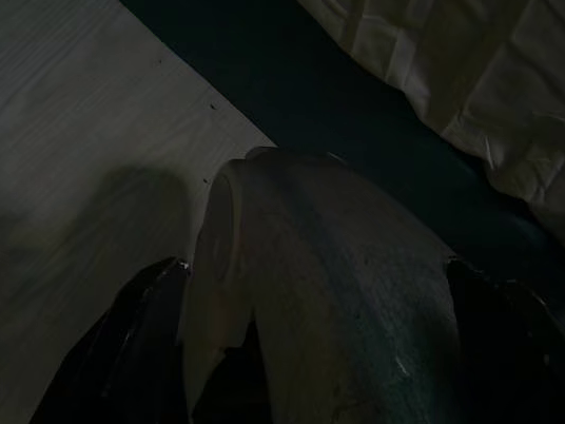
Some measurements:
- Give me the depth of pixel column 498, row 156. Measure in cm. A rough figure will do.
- The camera is 37 centimeters from pixel column 498, row 156.
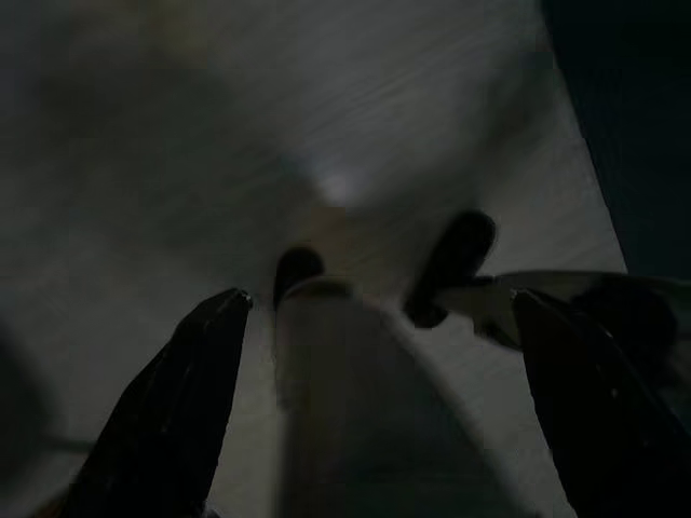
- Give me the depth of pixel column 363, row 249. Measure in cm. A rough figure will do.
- The camera is 62 centimeters from pixel column 363, row 249.
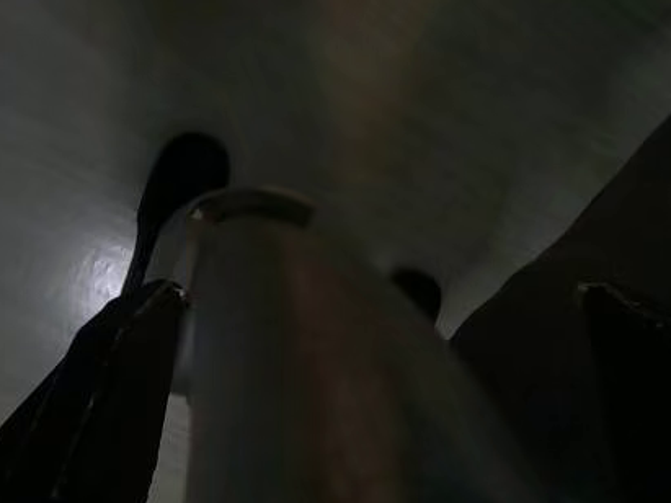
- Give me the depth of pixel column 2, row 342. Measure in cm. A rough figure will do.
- The camera is 57 centimeters from pixel column 2, row 342.
